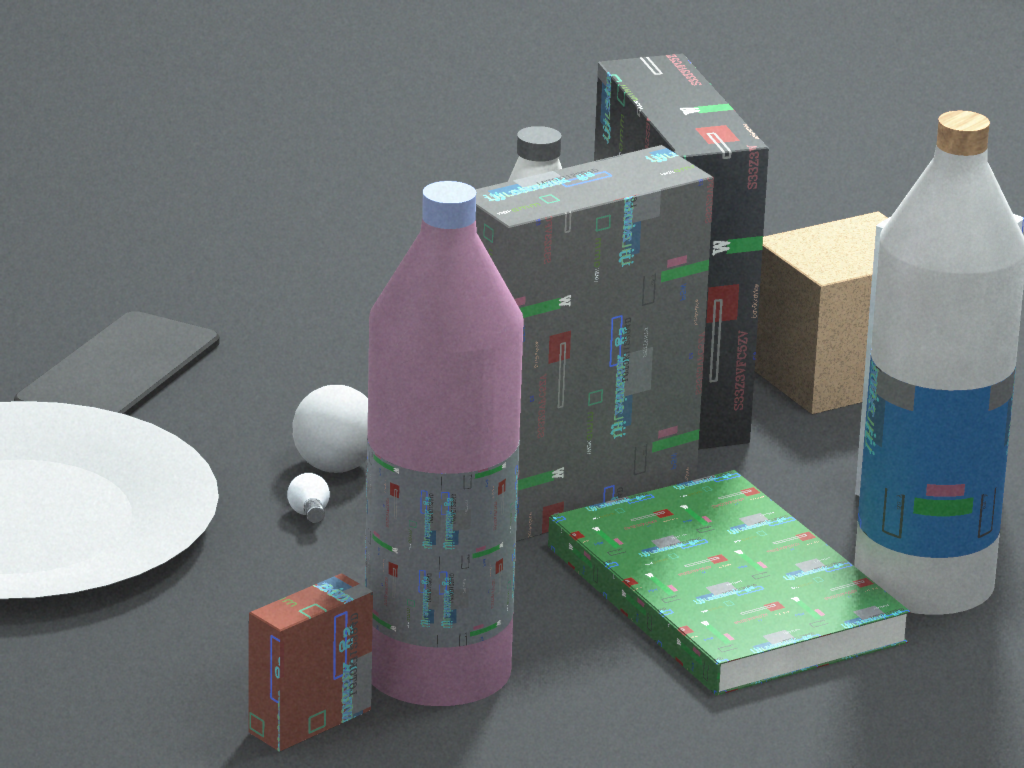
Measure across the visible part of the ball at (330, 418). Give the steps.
Actual size ~ 5.5 cm
Endpoints: (330, 385), (330, 471)
Apparent size = 471 - 385 = 86 px
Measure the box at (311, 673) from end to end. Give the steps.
Actual size ~ 8.8 cm
Endpoints: (311, 586), (311, 737)
Apparent size = 737 - 586 = 151 px
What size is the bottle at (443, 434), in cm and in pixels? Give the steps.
Actual size ~ 31.7 cm
Endpoints: (438, 705), (449, 181)
Apparent size = sqrt((449 - 438)**2 + (705 - 181)**2) = 524 px
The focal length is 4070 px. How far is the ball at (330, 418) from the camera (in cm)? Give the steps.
Distance from the camera = focal length * actual size / apparent size = 4070 * 5.5 / 86 = 260.3 cm
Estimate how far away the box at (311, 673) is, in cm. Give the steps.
Distance from the camera = focal length * actual size / apparent size = 4070 * 8.8 / 151 = 237.2 cm
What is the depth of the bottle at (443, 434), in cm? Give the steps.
Distance from the camera = focal length * actual size / apparent size = 4070 * 31.7 / 524 = 246.2 cm
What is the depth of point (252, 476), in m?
2.635
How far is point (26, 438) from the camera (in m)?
2.652
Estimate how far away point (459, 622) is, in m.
2.367
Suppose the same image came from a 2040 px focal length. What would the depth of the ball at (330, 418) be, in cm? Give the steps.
Distance from the camera = focal length * actual size / apparent size = 2040 * 5.5 / 86 = 130.5 cm
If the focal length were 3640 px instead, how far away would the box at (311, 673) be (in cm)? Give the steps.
Distance from the camera = focal length * actual size / apparent size = 3640 * 8.8 / 151 = 212.1 cm
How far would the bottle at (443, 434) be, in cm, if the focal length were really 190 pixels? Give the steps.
Distance from the camera = focal length * actual size / apparent size = 190 * 31.7 / 524 = 11.5 cm
